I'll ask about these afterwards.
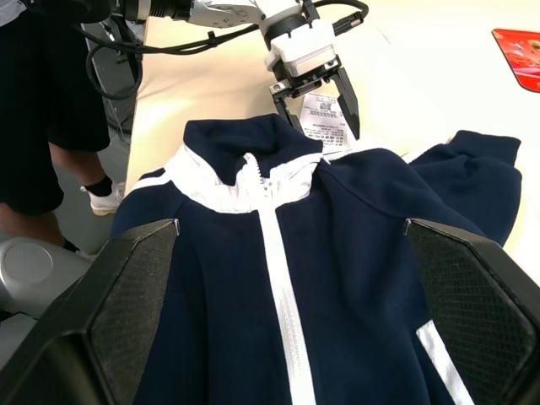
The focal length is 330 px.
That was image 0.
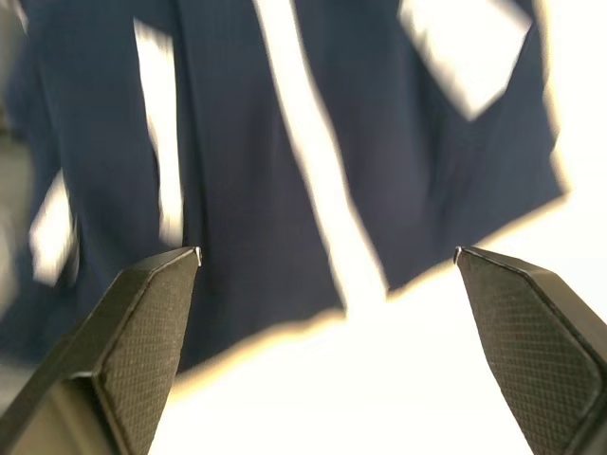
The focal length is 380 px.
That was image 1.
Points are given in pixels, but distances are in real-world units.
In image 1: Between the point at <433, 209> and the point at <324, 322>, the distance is 8.8 centimeters.
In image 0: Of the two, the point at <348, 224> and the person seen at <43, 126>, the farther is the person seen at <43, 126>.
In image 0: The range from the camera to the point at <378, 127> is 39.4 centimeters.
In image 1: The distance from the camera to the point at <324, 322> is 20.4 centimeters.
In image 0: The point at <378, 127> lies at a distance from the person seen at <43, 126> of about 66.7 centimeters.
